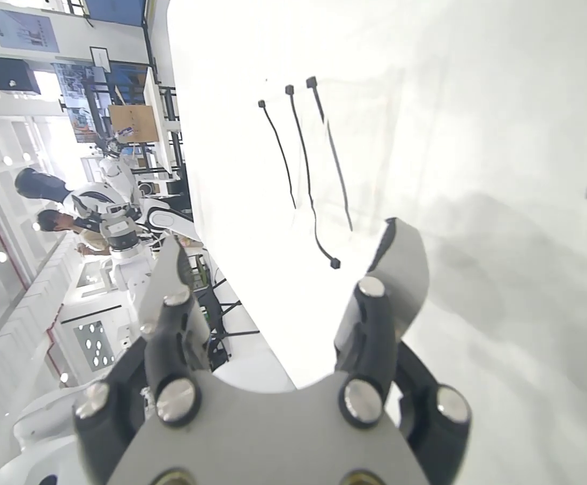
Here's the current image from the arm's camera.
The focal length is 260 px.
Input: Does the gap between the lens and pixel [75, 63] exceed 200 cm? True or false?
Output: True.
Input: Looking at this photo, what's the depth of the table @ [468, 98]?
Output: About 10.8 cm.
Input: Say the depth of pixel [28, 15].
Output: About 307.0 cm.
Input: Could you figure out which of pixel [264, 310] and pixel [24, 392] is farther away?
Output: Pixel [24, 392].
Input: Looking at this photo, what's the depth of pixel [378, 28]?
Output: About 13.3 cm.
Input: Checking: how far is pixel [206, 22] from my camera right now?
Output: About 33.6 cm.
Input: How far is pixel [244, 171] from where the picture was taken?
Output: About 33.4 cm.
